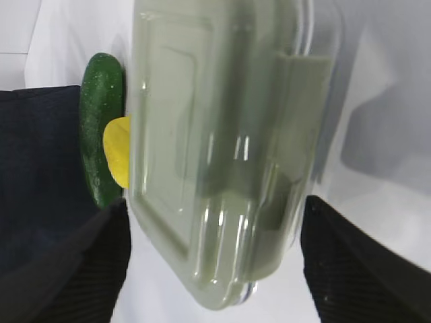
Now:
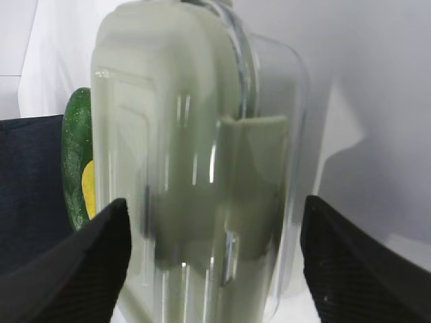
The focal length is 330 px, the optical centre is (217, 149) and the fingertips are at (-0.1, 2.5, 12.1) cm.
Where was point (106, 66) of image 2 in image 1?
[151, 8]
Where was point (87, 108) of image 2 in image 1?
[105, 72]
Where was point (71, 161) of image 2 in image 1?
[89, 124]
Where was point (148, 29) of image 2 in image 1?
out of view
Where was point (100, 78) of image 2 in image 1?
[143, 20]
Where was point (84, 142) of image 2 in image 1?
[102, 105]
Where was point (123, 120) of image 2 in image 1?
[167, 61]
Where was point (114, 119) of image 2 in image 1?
[156, 61]
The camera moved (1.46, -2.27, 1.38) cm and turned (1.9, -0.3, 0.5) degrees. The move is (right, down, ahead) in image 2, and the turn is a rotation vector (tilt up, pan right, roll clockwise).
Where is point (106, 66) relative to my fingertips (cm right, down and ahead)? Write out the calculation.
Match in image 1: (151, 8)
Lens distortion: small
With the camera's turn undone = (151, 8) rotated by (-1.9, 0.3, -0.5) degrees = (153, 21)
Disparity in x = 153 - 106 = 47 px
Pixels from centre = 153 - 217 = -64 px
Depth = (focal length * move right - pixels from centre * move ahead) / disparity = (330 * 1.46 - (-64) * 1.38) / 47 = (481.8 - (-88.32)) / 47 = 570.12 / 47 = 12.1 cm
Right of the camera = (x - centre x) * depth / focal length = (106 - 217) * 12.1 / 330 = -4.1 cm
Down from the camera = (y - centre y) * depth / focal length = (66 - 149) * 12.1 / 330 = -3.0 cm
From the fingertips = (right, down, depth) - fingertips = (-4.1, -3.0, 12.1) - (-0.1, 2.5, 12.1) = (-4.0, -5.5, 0.0) cm
Between the fingers? no
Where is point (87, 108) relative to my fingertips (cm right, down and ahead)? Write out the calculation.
Match in image 1: (105, 72)
Lens distortion: small
With the camera's turn undone = (105, 72) rotated by (-1.9, 0.3, -0.5) degrees = (107, 85)
Disparity in y = 85 - 108 = -23 px
Pixels from centre = 85 - 149 = -64 px
Depth = (focal length * move down - pixels from centre * move ahead) / disparity = (330 * (-2.27) - (-64) * 1.38) / (-23) = (-749.1 - (-88.32)) / (-23) = -660.78 / (-23) = 28.7 cm
Right of the camera = (x - centre x) * depth / focal length = (87 - 217) * 28.7 / 330 = -11.3 cm
Down from the camera = (y - centre y) * depth / focal length = (108 - 149) * 28.7 / 330 = -3.6 cm
From the fingertips = (right, down, depth) - fingertips = (-11.3, -3.6, 28.7) - (-0.1, 2.5, 12.1) = (-11.2, -6.1, 16.6) cm
Between the fingers? no
